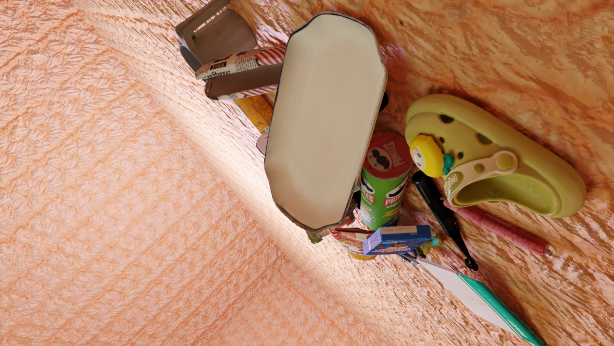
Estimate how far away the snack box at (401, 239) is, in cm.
78.8
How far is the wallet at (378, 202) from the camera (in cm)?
88.4
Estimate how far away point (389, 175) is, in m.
0.65
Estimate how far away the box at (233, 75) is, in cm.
64.9
